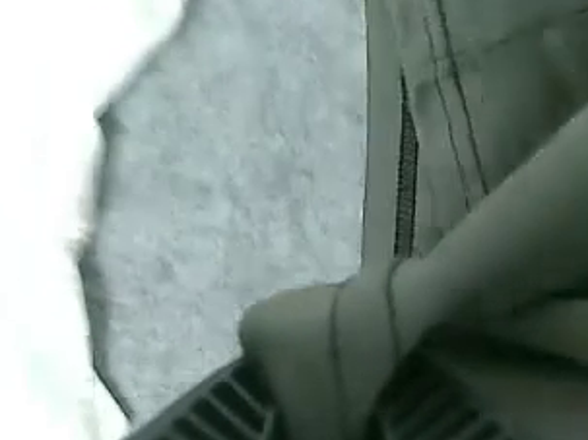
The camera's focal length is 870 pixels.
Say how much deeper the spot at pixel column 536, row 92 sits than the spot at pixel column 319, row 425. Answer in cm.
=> 12.6
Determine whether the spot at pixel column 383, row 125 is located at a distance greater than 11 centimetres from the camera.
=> Yes.
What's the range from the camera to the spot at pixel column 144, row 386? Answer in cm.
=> 30.7
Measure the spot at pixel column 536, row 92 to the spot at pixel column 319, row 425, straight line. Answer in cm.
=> 15.7
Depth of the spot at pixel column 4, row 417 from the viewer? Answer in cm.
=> 29.0
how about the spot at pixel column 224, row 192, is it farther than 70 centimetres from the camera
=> No.
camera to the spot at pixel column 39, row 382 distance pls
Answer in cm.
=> 29.1
